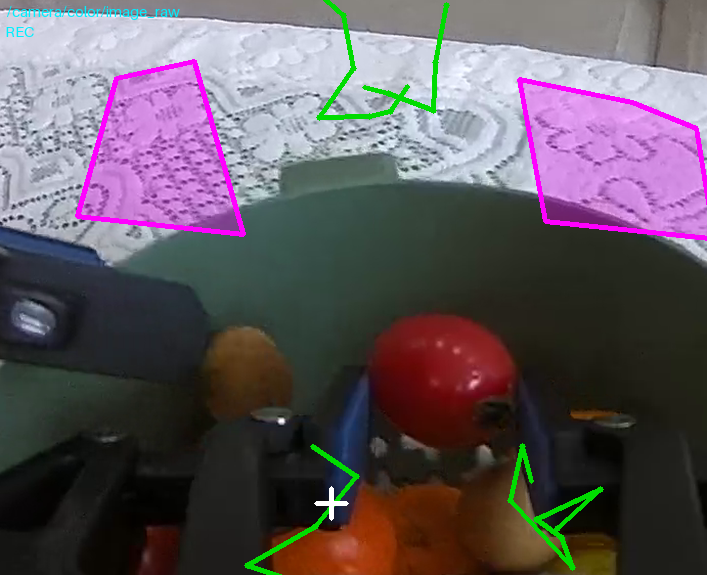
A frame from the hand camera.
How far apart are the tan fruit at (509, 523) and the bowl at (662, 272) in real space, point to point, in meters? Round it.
Somewhere around 0.07 m.
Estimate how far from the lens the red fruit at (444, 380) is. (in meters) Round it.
It's about 0.14 m away.
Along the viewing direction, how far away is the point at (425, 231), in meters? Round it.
It's 0.21 m away.
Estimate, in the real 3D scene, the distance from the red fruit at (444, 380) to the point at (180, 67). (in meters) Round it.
It's about 0.35 m.
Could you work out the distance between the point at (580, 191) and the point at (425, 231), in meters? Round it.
It's about 0.14 m.
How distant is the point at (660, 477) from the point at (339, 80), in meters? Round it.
About 0.36 m.
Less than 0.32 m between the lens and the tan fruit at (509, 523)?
Yes
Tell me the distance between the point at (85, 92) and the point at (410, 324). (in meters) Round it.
That's roughly 0.35 m.
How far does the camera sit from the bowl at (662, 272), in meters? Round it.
Depth: 0.18 m.
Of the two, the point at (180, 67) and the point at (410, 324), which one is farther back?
The point at (180, 67) is further away.
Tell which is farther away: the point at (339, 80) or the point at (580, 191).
Probably the point at (339, 80).
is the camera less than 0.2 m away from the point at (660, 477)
Yes
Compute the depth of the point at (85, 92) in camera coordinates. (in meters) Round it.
Maybe 0.43 m.
